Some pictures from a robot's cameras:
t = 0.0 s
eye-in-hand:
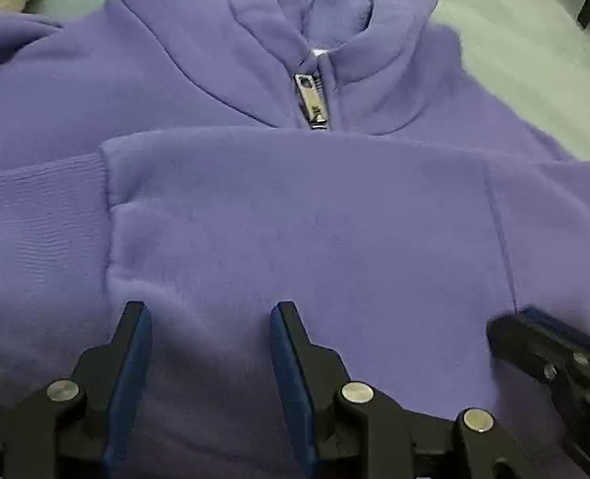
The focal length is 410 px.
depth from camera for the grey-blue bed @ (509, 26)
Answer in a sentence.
The camera sees the grey-blue bed @ (509, 26) at a depth of 14.9 inches.
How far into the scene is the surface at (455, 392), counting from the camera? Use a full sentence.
The distance between the camera and the surface at (455, 392) comes out to 5.9 inches.
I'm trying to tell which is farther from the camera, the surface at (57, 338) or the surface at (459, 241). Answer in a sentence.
Of the surface at (57, 338) and the surface at (459, 241), the more distant from the viewpoint is the surface at (459, 241).
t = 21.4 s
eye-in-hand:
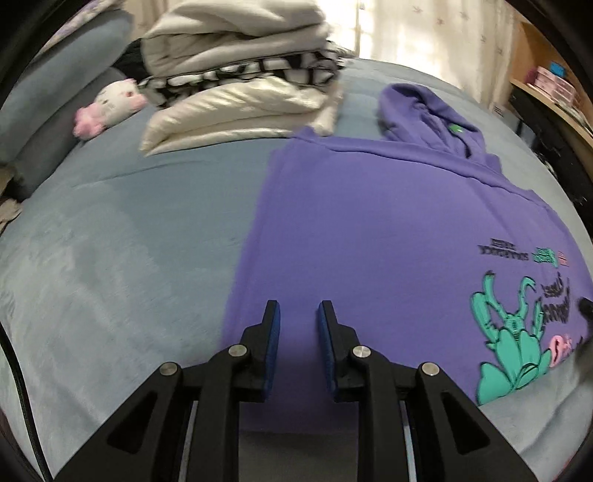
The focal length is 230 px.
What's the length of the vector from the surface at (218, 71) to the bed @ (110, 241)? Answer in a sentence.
The segment joining the surface at (218, 71) and the bed @ (110, 241) has a length of 9.5 inches.
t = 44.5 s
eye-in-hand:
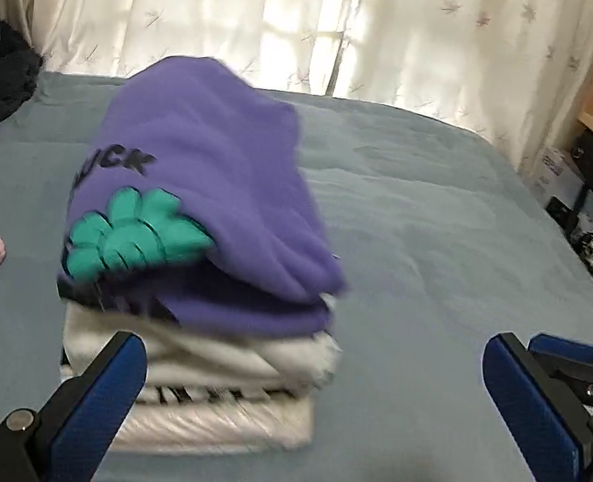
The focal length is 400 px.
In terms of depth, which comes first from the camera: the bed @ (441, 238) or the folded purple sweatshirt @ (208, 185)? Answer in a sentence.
Weighing the bed @ (441, 238) against the folded purple sweatshirt @ (208, 185) for camera distance, the nearer is the folded purple sweatshirt.
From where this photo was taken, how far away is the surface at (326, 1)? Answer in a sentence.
The surface at (326, 1) appears at a camera distance of 40.8 inches.
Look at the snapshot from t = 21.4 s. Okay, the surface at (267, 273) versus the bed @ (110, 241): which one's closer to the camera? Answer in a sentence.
For the surface at (267, 273) versus the bed @ (110, 241), closer to the camera is the surface at (267, 273).
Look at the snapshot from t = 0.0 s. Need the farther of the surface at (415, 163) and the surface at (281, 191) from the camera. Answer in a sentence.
Measured from the camera, the farther of the surface at (415, 163) and the surface at (281, 191) is the surface at (415, 163).
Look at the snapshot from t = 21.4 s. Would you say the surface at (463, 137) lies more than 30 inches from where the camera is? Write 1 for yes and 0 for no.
0
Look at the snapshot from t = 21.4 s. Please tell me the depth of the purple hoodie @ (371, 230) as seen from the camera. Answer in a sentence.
The camera is separated from the purple hoodie @ (371, 230) by 5.9 inches.
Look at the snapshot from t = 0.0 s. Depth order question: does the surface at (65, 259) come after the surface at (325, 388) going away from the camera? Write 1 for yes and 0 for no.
1
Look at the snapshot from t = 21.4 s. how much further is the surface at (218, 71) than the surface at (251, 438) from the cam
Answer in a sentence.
Subtracting the depth of the surface at (251, 438) from that of the surface at (218, 71) gives 5.0 inches.
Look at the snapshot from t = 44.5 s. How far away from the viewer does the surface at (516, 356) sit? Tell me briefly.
The depth at the surface at (516, 356) is 3.7 inches.
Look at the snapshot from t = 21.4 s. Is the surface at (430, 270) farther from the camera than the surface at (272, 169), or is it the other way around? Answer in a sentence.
Of the surface at (430, 270) and the surface at (272, 169), the one farther from the camera is the surface at (272, 169).
